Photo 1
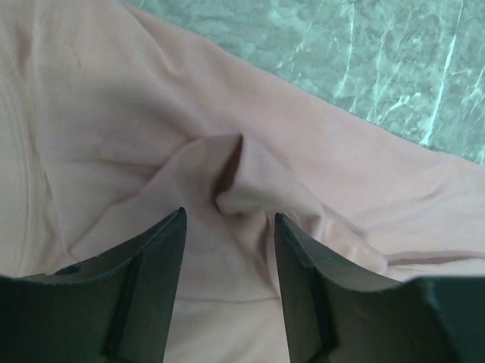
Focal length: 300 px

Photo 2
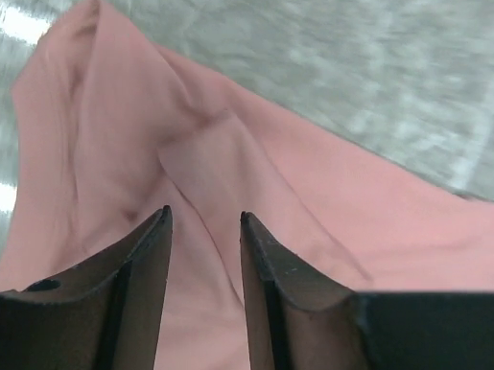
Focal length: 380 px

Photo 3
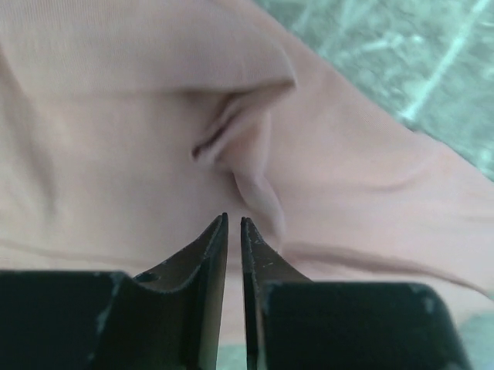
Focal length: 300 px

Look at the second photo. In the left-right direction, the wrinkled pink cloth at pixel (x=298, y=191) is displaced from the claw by 61 millimeters right.
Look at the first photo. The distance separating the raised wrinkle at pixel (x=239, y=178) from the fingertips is 22 millimeters.
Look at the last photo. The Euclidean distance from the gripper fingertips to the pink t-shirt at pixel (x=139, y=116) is 68 millimeters.
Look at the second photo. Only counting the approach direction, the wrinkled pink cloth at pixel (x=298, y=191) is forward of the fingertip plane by 80 millimeters.
